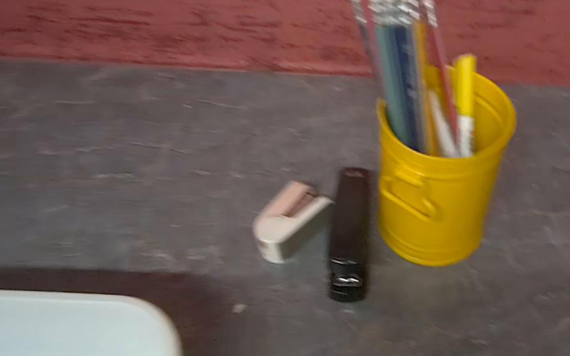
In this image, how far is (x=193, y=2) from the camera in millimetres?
527

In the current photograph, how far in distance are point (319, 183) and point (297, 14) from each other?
201 millimetres

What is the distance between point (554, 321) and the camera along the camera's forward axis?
0.281m

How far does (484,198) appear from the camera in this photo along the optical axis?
28.9cm

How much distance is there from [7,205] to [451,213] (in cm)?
38.3

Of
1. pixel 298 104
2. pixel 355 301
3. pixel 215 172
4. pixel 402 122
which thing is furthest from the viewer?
pixel 298 104

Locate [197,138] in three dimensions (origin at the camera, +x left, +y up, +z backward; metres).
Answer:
(0.081, 0.037, -0.471)

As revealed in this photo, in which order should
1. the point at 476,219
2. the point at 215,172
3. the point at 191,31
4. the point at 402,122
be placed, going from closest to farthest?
the point at 402,122 → the point at 476,219 → the point at 215,172 → the point at 191,31

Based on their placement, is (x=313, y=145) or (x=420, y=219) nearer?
(x=420, y=219)

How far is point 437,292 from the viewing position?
0.314 metres

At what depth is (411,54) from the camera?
25.6cm

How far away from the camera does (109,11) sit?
0.562 metres

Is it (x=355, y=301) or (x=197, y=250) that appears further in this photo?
(x=197, y=250)

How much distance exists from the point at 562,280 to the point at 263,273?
24.1cm

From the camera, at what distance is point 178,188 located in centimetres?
43.1

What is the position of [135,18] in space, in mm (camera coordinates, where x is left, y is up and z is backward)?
(162, 172, -560)

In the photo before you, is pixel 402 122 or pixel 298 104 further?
pixel 298 104

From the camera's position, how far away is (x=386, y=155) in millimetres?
291

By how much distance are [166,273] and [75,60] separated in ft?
1.130

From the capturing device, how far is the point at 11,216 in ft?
1.437

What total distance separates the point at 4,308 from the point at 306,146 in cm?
25.2

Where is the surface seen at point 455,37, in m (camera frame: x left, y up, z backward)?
(-0.198, 0.154, -0.470)

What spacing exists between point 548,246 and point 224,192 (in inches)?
11.49
